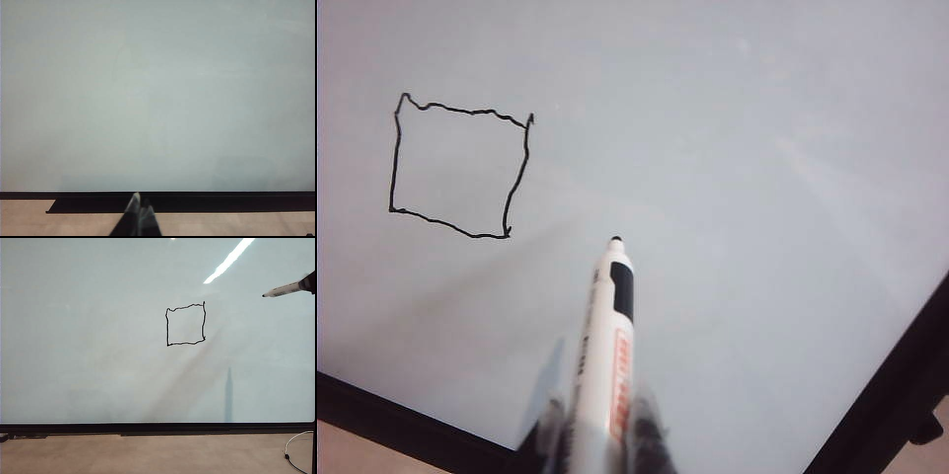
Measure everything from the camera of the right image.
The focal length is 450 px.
Estimate depth: the surface at <521, 215>. I need it in inches. Leave out the unit. 11.7
Order the surface at <741, 409> and the surface at <864, 21> by distance to the camera: which is closest? surface at <864, 21>
Depth reading at the surface at <871, 441>, in inches? Leave out the unit. 11.7
How far do you reckon the surface at <871, 441> is from the surface at <864, 21>, in inches? Leave out the unit. 10.1
the camera and the surface at <917, 136> more than 20 inches apart? No
Compute the norm of the vector from the surface at <521, 215> to the surface at <741, 409>. I need it in inches. Leave out the unit. 8.0
What's the z-distance of the surface at <536, 318> from the camera, in inches? Leave out the unit. 12.7
what depth is the surface at <770, 127> at
I need it in inches. Leave out the unit. 9.8
